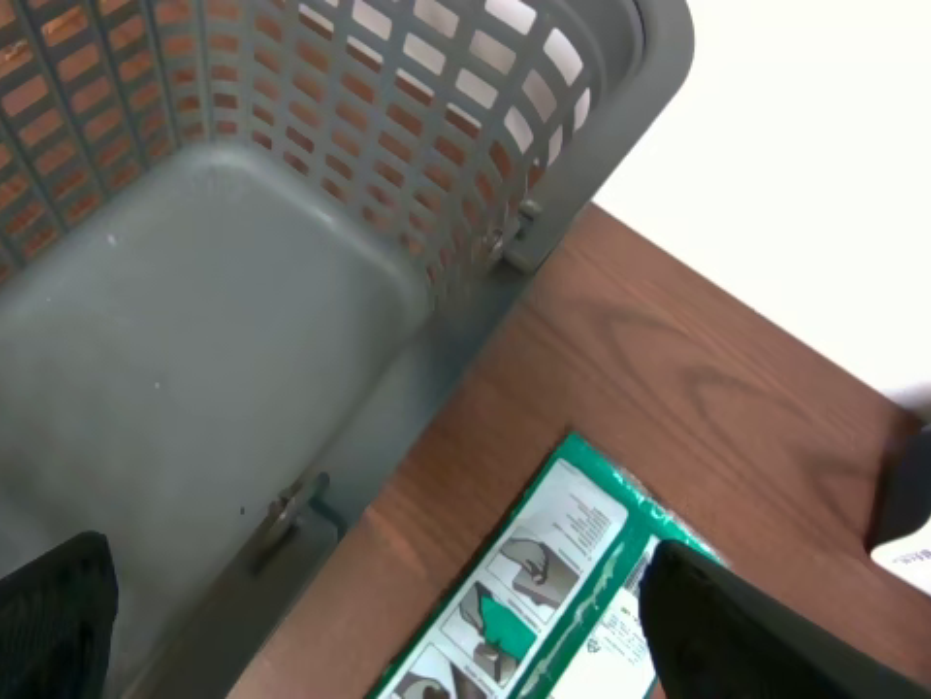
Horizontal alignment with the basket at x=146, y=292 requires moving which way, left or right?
Left, judging by the image.
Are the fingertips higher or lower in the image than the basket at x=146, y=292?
In the image, the fingertips appear lower than the basket at x=146, y=292.
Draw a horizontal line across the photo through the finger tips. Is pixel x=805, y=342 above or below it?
In the photo, pixel x=805, y=342 is above the finger tips.
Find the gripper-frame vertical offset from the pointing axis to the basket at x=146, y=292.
It's 86 mm down in the gripper's frame.
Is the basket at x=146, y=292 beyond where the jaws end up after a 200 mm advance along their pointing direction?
yes
